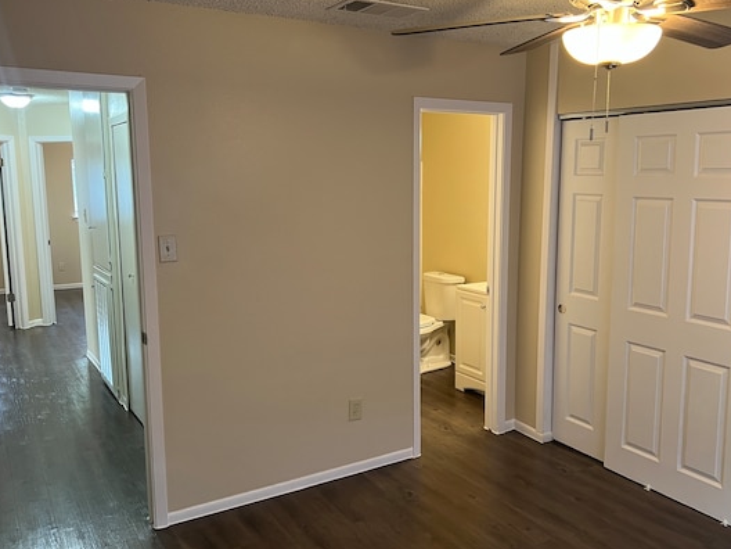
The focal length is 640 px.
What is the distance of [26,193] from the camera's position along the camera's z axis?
23.4 feet

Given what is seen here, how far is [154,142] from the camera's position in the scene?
289 centimetres

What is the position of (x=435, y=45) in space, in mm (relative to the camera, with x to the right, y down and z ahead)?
(391, -1280, 3575)

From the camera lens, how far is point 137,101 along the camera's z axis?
2.84 m

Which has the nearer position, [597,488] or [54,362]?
[597,488]

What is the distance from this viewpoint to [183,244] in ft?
9.90

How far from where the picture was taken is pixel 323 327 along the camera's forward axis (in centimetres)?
345

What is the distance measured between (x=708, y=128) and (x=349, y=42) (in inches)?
70.7

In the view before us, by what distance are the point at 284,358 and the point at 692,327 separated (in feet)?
6.74

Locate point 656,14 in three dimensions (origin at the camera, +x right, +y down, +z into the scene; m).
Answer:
(0.86, -0.77, 1.87)

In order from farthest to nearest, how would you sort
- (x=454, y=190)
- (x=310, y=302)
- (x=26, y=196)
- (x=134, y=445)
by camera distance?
(x=26, y=196) > (x=454, y=190) > (x=134, y=445) > (x=310, y=302)

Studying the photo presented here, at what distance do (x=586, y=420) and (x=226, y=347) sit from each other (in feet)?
7.09

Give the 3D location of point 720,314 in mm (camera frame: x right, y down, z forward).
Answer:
(1684, 187, 2996)

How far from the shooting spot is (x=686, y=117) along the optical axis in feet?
10.0

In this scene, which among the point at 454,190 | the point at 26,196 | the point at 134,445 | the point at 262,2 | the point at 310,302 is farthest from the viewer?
the point at 26,196

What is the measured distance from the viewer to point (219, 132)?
3.04m

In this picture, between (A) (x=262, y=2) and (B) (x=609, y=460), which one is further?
(B) (x=609, y=460)

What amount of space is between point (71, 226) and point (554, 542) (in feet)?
28.9

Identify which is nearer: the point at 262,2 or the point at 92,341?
the point at 262,2

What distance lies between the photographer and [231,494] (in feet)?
10.9

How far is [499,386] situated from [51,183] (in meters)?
7.92

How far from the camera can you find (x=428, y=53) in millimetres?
3555

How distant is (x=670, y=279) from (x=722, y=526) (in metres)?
1.21
